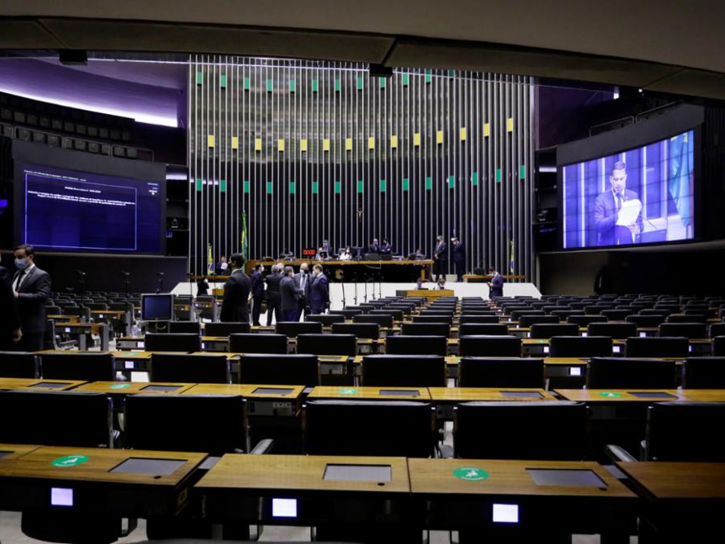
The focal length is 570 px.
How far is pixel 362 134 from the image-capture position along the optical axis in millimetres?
23206

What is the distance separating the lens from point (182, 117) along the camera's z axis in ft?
77.5

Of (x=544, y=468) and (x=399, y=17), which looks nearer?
(x=544, y=468)

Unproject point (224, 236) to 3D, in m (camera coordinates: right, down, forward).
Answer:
(-5.42, -1.38, 22.16)

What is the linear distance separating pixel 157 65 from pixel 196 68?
5.03 feet

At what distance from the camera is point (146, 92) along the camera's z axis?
23.0 meters

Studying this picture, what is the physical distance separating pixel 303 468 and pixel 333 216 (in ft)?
70.3

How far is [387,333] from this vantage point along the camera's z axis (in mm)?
6510

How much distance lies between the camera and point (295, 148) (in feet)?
75.3

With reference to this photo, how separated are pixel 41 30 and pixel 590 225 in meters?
17.1

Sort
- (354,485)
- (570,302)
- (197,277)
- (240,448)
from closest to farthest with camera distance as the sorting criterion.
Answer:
1. (354,485)
2. (240,448)
3. (570,302)
4. (197,277)

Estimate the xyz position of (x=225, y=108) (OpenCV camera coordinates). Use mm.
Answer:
(-5496, -6539, 22599)

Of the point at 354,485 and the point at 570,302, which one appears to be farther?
the point at 570,302

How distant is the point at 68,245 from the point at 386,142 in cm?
1248

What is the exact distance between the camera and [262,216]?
22686mm

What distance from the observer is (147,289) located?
70.1 feet

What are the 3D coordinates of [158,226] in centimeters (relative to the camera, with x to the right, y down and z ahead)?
(-728, -163, 2007)

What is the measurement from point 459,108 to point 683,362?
19.8 m

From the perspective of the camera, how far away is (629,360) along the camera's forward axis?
11.9ft

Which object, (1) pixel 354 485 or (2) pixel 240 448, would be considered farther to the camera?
(2) pixel 240 448

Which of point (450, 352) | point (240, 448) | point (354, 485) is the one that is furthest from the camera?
point (450, 352)

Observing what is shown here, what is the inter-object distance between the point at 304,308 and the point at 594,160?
37.0ft

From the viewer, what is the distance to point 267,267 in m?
18.7
